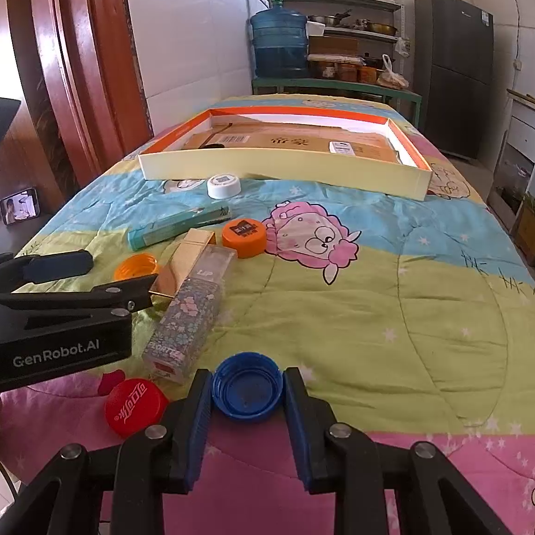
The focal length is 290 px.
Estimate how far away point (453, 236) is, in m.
0.191
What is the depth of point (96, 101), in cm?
32.0
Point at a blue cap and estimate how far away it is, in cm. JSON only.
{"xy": [247, 382], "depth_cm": 12.2}
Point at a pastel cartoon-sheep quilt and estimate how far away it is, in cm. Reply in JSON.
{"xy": [408, 313], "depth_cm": 14.7}
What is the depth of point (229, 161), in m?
0.252
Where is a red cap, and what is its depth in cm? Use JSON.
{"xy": [134, 405], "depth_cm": 11.2}
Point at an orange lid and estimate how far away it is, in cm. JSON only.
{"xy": [245, 235], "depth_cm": 18.1}
